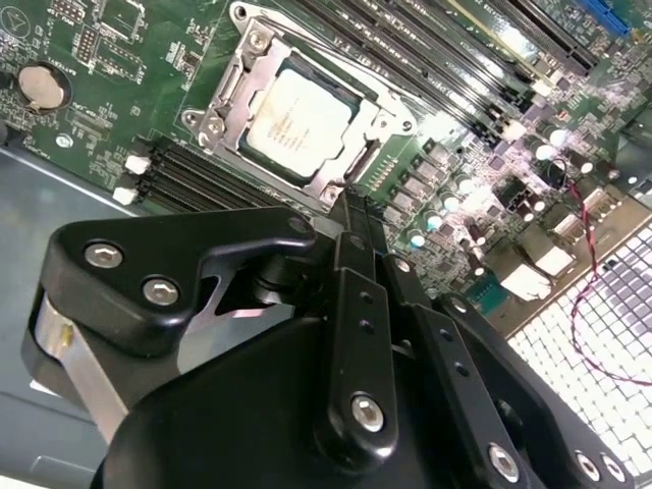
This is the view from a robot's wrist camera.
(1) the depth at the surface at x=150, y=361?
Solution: roughly 7.1 cm
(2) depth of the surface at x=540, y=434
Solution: roughly 8.3 cm
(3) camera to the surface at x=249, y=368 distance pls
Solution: roughly 6.9 cm
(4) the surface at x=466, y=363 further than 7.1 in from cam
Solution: no
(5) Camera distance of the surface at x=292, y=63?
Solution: roughly 18.4 cm
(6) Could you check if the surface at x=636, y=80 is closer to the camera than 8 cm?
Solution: no
